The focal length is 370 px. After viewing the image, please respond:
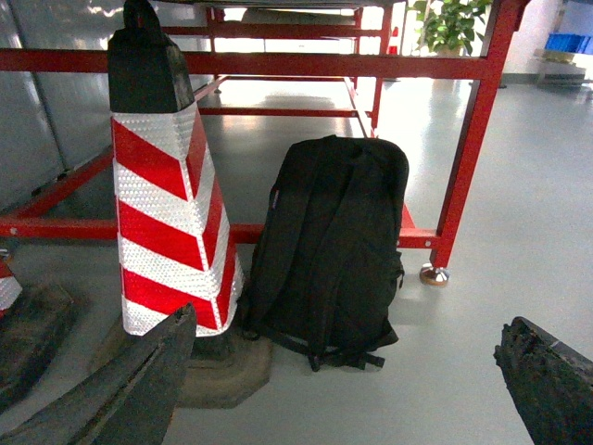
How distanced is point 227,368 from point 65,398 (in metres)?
0.719

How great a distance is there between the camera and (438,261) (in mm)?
992

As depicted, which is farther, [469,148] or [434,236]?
[434,236]

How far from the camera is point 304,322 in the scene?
75.2cm

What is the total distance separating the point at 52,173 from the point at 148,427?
5.390ft

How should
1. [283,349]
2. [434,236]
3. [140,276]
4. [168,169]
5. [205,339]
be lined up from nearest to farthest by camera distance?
1. [168,169]
2. [140,276]
3. [205,339]
4. [283,349]
5. [434,236]

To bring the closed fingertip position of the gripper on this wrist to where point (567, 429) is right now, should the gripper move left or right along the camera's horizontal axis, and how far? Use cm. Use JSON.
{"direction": "right", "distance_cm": 4.8}

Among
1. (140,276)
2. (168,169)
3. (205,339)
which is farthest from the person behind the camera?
(205,339)

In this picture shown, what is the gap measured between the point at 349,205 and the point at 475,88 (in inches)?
14.68

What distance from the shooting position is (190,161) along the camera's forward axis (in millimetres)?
591

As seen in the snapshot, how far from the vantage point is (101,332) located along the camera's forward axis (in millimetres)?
844

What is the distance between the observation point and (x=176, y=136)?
0.556 m

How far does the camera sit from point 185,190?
587 mm

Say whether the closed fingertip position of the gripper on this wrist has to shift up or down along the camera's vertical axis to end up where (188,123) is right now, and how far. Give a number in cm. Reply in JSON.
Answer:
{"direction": "up", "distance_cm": 19.4}

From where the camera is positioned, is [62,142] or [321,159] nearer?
[321,159]

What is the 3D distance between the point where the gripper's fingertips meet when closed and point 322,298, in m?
0.613

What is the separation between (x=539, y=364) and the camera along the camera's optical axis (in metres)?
0.085

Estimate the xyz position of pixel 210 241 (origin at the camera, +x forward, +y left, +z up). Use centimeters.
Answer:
(66.4, 15.9, -1.9)

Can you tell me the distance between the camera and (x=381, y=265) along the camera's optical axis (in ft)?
2.358

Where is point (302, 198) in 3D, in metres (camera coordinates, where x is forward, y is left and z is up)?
(0.693, -0.005, 0.060)

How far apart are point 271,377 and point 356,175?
1.429ft

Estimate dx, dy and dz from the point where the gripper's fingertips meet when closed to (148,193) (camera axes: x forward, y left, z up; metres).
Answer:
(0.486, 0.248, 0.082)

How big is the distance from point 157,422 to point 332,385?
2.340ft

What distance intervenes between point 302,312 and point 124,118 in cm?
47.2

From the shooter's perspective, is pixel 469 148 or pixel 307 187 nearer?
pixel 307 187

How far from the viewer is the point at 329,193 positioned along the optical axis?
69.6cm

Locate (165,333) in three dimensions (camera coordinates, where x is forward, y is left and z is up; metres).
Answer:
(0.082, 0.030, -0.023)
